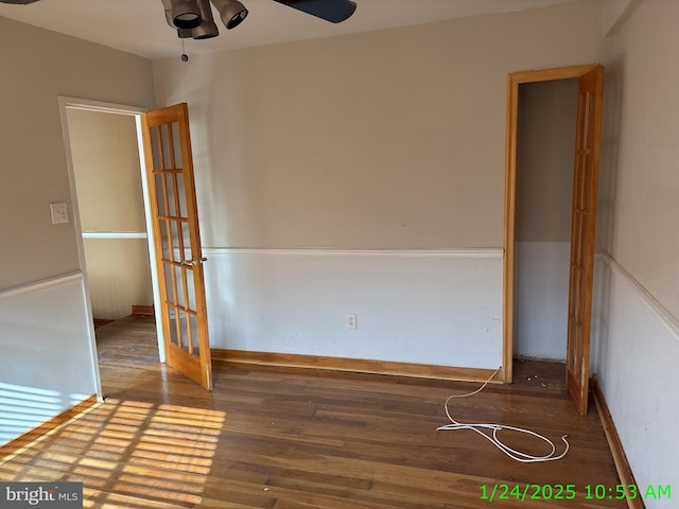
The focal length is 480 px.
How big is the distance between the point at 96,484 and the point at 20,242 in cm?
135

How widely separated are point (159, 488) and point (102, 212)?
338 centimetres

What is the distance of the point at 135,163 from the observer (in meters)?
4.75

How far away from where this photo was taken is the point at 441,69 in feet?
9.91

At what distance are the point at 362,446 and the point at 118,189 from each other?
142 inches

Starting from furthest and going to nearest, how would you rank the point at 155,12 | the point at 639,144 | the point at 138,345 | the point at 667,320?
1. the point at 138,345
2. the point at 155,12
3. the point at 639,144
4. the point at 667,320

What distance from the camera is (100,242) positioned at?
16.2ft

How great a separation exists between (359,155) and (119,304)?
10.7 feet

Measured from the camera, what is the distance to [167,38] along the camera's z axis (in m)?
3.08

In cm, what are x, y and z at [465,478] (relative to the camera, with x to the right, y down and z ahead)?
(59, 105, 226)

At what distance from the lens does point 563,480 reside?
7.27 feet

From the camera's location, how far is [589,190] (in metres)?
2.61

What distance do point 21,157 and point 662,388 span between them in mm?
3215

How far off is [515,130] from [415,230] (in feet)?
2.85

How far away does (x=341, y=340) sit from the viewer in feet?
11.6

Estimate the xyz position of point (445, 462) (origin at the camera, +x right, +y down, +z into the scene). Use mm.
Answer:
(522, 1031, 2385)

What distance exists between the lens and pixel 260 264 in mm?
3627

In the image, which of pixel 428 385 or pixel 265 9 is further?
pixel 428 385

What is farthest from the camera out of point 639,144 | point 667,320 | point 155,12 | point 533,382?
point 533,382

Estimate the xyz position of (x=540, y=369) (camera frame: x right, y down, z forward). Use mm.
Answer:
(1413, 809, 3389)

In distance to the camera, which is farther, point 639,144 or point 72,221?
point 72,221

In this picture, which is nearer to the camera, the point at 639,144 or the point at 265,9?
the point at 639,144

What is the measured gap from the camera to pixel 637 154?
2.19m
